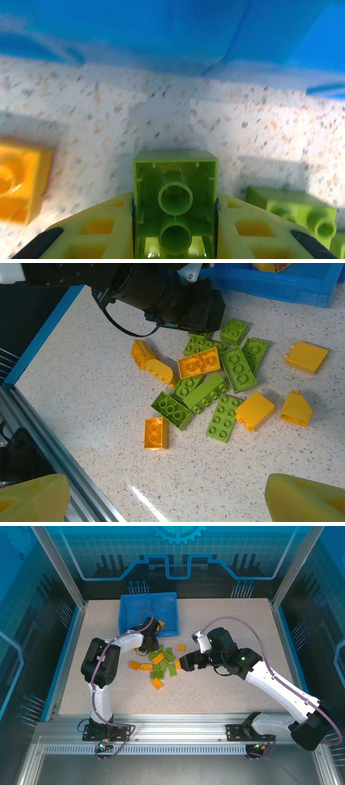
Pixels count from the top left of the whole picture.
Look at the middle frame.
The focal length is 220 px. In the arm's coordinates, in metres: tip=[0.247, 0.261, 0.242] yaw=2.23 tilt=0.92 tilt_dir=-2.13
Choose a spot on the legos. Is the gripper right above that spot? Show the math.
Legos: at (208, 386)
Spot straight below the gripper: (239, 489)
Gap right in the image ≈ -0.021 m
Gap up in the image ≈ 0.138 m
Image right, in the arm's axes = (cos(yaw), sin(yaw)) = (cos(2.23), sin(2.23)) = (-0.612, 0.790)
Image up, in the arm's axes = (-sin(yaw), cos(yaw)) = (-0.790, -0.612)
Move = gap right * image right + gap up * image up = -0.021 * (-0.612, 0.790) + 0.138 * (-0.790, -0.612) = (-0.096, -0.101) m
Target = tip + move = (0.247, 0.261) + (-0.096, -0.101) = (0.151, 0.160) m
Length of the move = sqrt((-0.096)^2 + (-0.101)^2) = 0.139 m
Lined up (within 0.02 m)? 0.139 >= 0.02, so no
